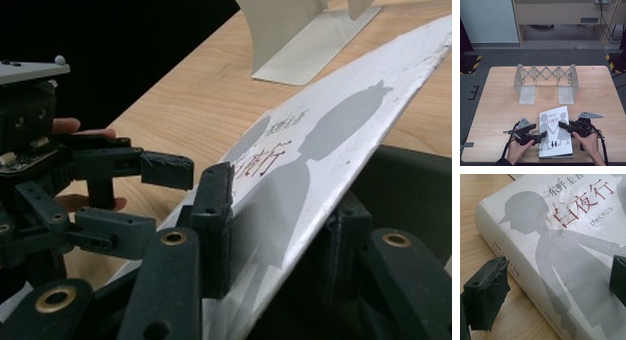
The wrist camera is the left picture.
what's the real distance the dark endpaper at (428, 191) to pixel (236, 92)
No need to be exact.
Around 26 cm, point to point.

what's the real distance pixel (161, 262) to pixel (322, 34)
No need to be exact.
Around 35 cm, point to point.

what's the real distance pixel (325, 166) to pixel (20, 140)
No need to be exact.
Around 19 cm, point to point.

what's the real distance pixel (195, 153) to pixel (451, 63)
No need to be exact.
Around 23 cm, point to point.

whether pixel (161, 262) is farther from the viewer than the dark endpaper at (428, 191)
no

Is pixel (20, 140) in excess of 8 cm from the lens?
yes

